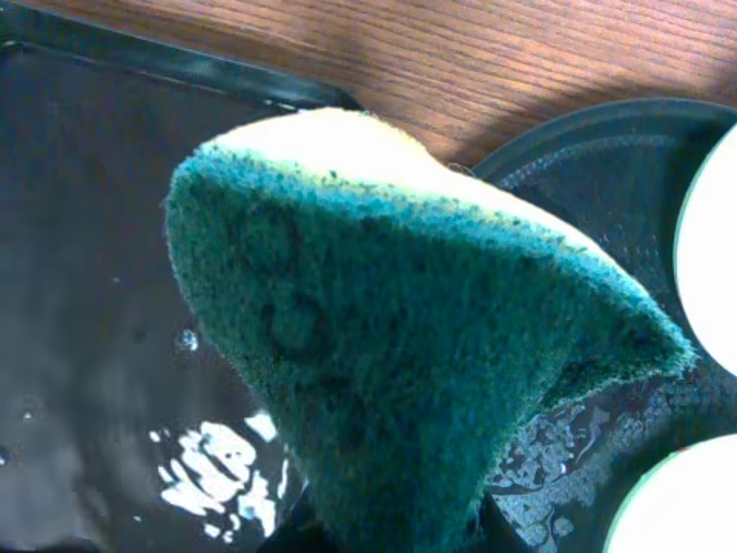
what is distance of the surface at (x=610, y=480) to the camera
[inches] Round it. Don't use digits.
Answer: Eleven inches.
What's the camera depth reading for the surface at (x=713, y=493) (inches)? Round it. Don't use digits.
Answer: Twelve inches.
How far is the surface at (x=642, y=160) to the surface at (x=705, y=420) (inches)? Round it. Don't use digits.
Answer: Six inches.
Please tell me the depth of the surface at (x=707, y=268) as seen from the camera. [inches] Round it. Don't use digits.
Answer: Eleven inches.
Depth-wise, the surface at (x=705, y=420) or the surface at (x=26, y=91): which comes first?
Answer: The surface at (x=26, y=91).
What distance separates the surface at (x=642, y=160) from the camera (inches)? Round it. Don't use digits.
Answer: Eleven inches.
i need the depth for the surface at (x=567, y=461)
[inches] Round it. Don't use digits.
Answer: Eleven inches.
